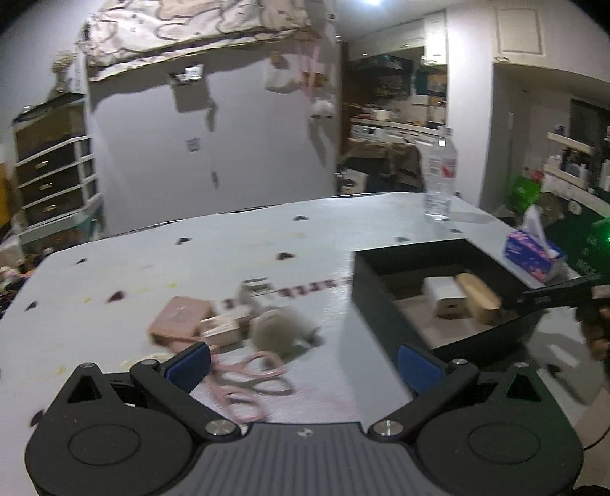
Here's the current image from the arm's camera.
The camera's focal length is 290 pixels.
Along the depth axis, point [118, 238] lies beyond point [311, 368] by 29 cm.
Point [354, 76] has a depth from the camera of 287 cm.
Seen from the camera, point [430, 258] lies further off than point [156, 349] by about 9 cm.
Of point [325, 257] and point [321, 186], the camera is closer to point [325, 257].
